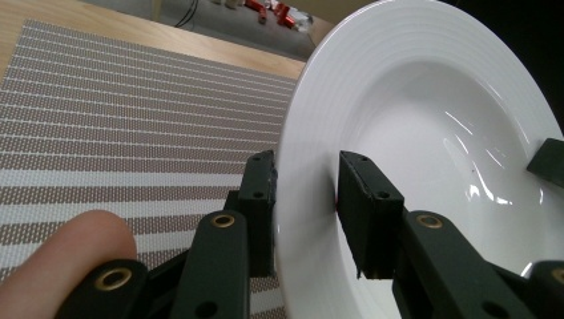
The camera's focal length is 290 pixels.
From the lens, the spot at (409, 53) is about one hundred forty-two millimetres away.
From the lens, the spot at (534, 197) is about one hundred seventy-four millimetres away.
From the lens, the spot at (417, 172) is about one hundred sixty-three millimetres away.
